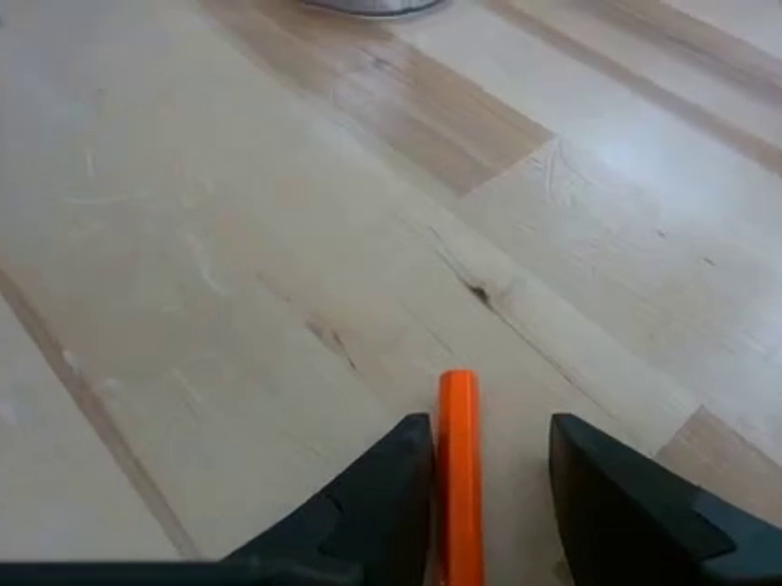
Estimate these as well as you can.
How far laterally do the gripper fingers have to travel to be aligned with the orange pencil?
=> 5 millimeters to the left
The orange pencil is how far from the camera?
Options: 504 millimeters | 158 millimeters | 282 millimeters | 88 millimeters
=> 88 millimeters
